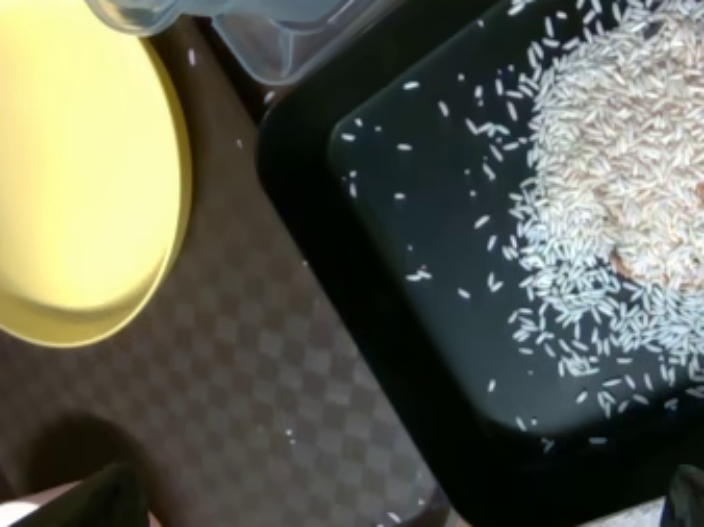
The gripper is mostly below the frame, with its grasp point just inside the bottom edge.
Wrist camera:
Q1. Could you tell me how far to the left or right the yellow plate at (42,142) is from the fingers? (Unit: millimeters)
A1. left: 181

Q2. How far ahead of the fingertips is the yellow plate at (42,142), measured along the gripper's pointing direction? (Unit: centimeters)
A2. 26.5

